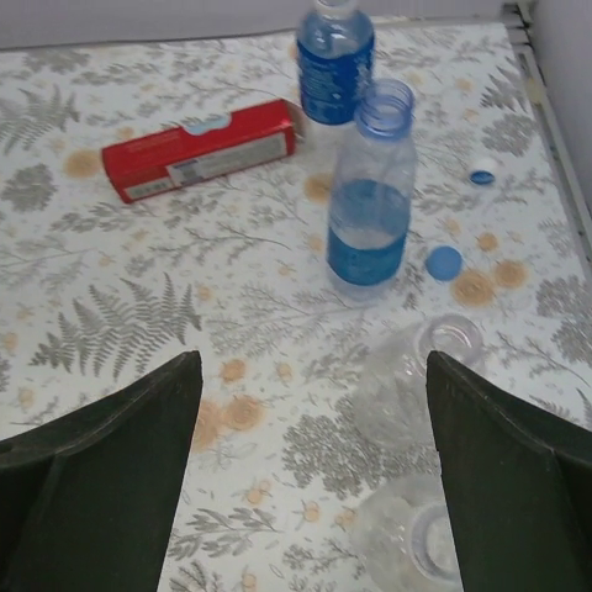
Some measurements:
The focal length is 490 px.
**Question:** Would a stick that only spans the distance from the camera to the blue-labelled bottle seen at (379, 159) be long enough to touch the bottle cap seen at (444, 262) from the camera?
**Answer:** No.

**Question:** Suppose you skip the bottle cap seen at (444, 262) except when it is nearer the camera than the blue-labelled bottle seen at (379, 159). Do you skip the bottle cap seen at (444, 262)?
**Answer:** Yes.

**Question:** If the goal is to get the long red box seen at (178, 157) farther from the photo's vertical midline, should I tap its right or left side?
**Answer:** Right.

